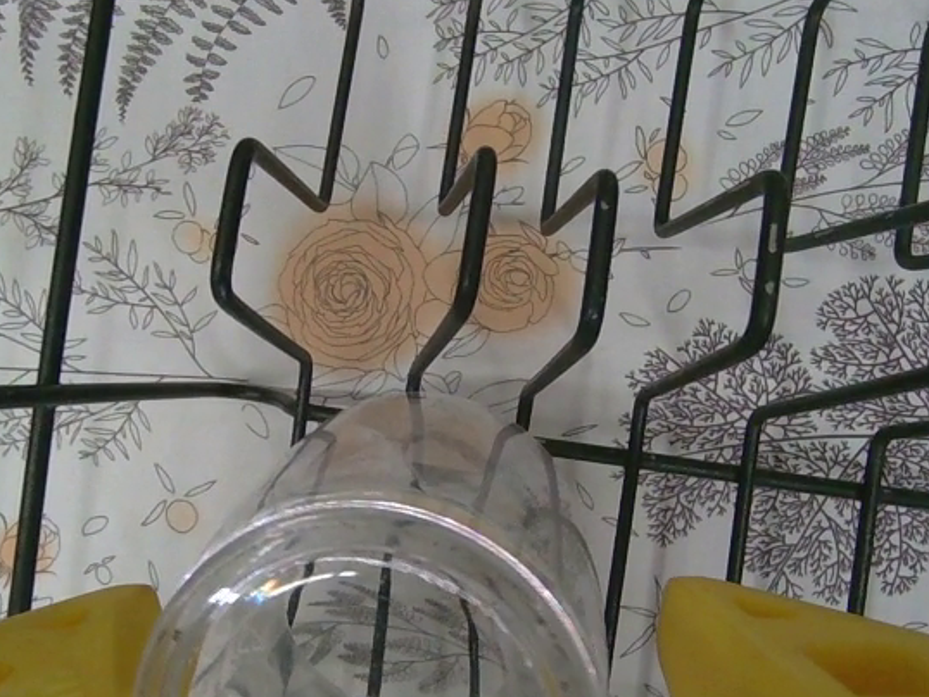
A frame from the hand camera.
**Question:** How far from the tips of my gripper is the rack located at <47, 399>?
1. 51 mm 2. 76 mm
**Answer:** 2

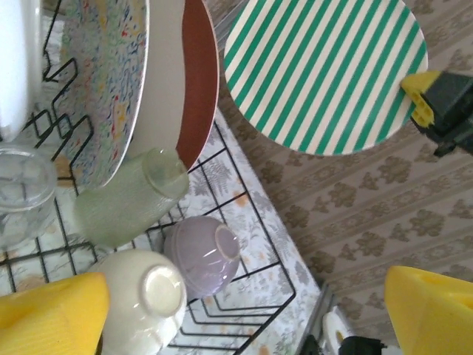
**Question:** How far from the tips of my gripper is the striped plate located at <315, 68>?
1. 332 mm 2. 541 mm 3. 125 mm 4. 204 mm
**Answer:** 1

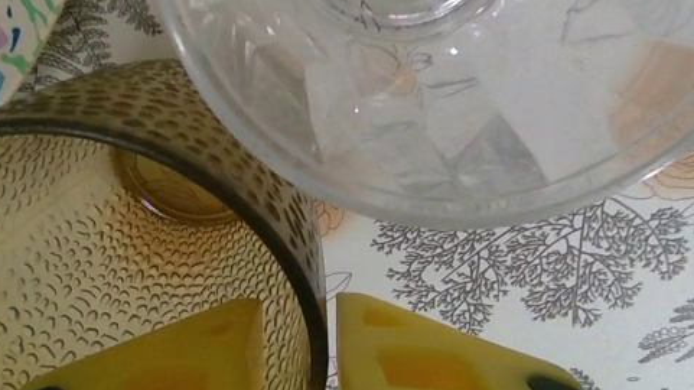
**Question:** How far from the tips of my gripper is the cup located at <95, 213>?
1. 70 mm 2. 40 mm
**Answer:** 1

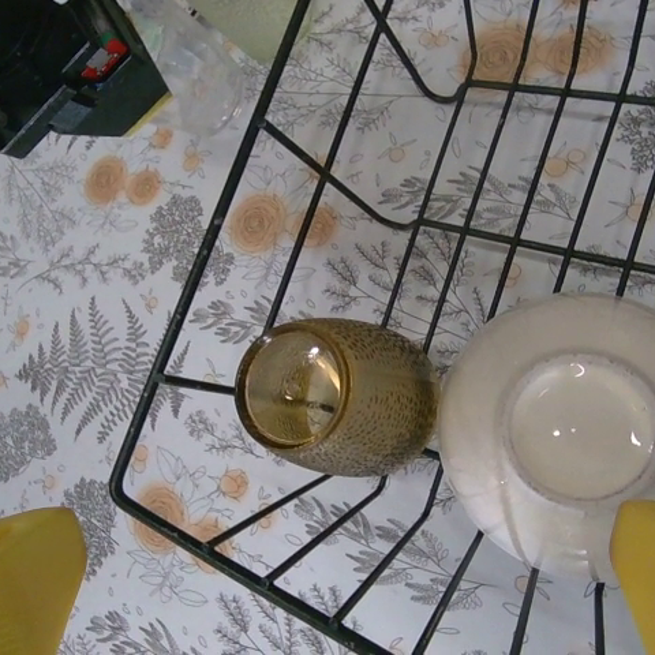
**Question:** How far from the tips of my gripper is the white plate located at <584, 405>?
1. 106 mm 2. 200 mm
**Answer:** 1

